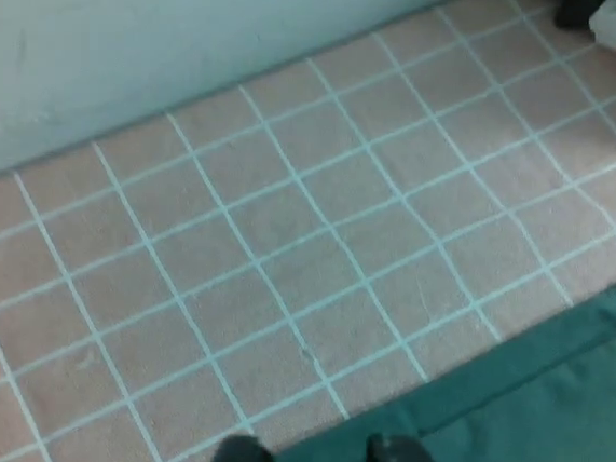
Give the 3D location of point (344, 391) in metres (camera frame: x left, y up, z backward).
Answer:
(-0.019, -0.083, -0.503)

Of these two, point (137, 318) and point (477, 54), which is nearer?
point (137, 318)

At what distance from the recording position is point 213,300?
1.714 ft

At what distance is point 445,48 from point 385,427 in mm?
256

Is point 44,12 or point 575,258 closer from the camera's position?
point 44,12

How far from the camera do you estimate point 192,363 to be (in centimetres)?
50.5

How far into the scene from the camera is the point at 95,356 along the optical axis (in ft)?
1.650

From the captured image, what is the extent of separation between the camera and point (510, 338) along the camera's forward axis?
522 millimetres

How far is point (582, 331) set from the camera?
20.55 inches

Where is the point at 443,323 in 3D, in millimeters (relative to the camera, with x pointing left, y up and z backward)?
(-73, -50, -525)

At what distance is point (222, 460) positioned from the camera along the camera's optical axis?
10.6 centimetres

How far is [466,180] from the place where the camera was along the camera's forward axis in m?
0.572

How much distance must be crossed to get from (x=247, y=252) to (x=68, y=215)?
102 mm

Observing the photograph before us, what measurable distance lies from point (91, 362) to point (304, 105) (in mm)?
202

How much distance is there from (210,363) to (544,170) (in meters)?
0.230

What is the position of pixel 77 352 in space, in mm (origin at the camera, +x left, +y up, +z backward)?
(120, -63, -503)

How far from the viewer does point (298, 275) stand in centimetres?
53.3

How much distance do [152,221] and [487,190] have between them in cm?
19.4

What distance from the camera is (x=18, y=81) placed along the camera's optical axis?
0.507 m

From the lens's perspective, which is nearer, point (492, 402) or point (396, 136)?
point (492, 402)

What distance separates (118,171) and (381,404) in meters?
0.201
